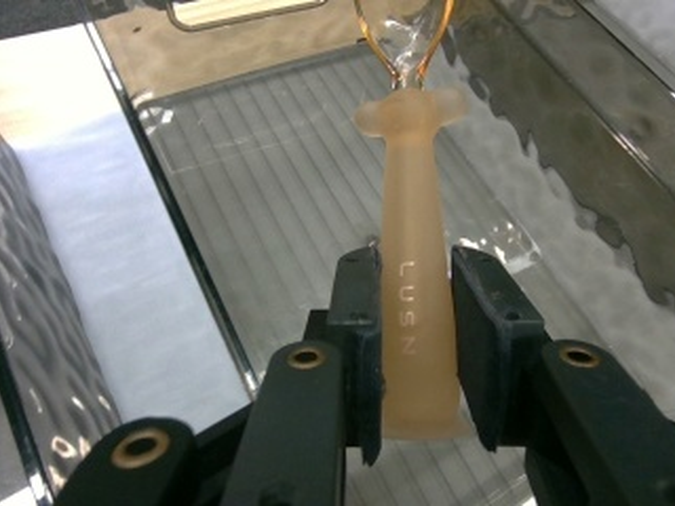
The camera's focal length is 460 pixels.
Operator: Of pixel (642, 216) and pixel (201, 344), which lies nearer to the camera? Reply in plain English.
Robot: Going with pixel (642, 216).
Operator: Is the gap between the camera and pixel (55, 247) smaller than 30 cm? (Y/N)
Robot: Y.
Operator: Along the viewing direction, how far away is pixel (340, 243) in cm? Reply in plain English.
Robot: 21.3 cm.
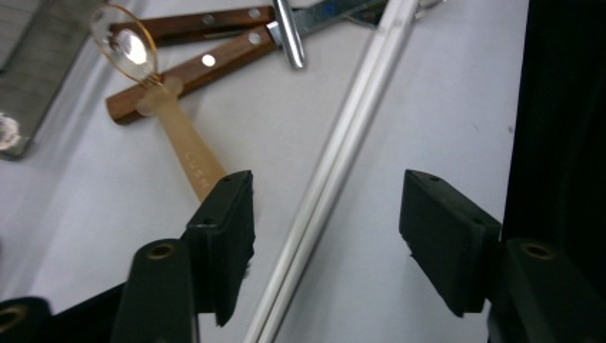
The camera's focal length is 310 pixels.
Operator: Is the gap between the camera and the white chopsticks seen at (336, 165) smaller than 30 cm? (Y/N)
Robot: Y.
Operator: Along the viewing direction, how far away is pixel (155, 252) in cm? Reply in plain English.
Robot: 6.6 cm.
